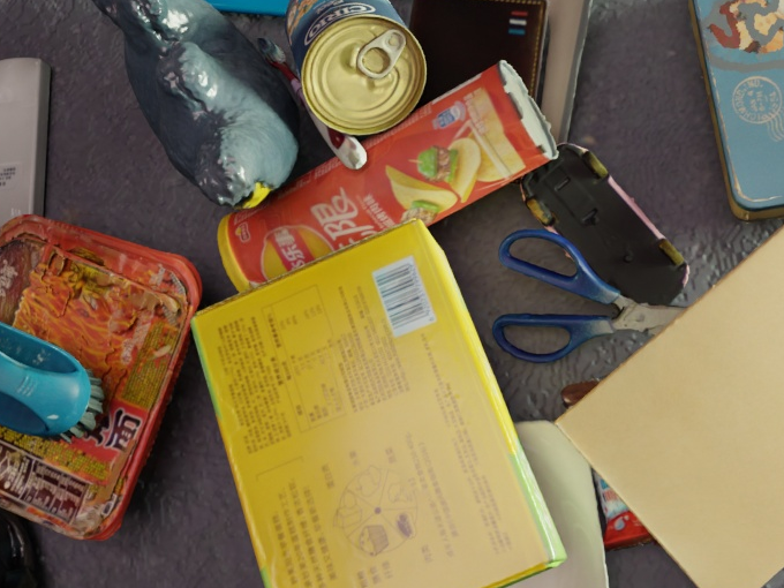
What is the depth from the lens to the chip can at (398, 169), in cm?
67.1
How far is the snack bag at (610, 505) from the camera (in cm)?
63.1
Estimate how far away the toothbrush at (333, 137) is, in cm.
69.9
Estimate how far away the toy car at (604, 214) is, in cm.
66.4
